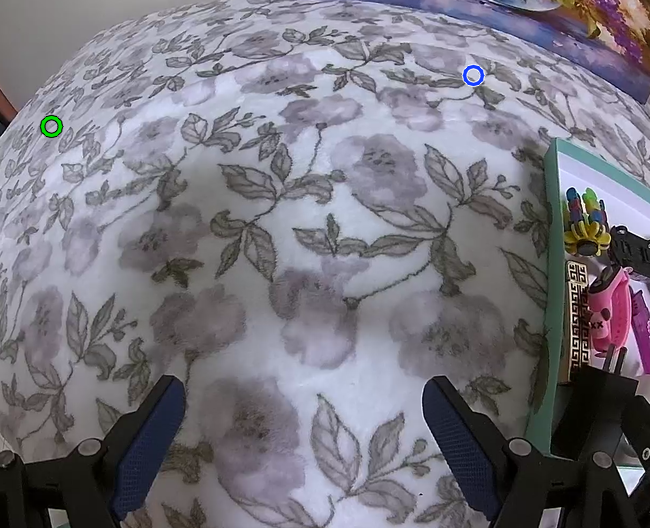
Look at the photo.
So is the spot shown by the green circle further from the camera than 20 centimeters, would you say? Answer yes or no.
Yes
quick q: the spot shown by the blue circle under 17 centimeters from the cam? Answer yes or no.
No
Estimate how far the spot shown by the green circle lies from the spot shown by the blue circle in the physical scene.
About 54.3 centimeters
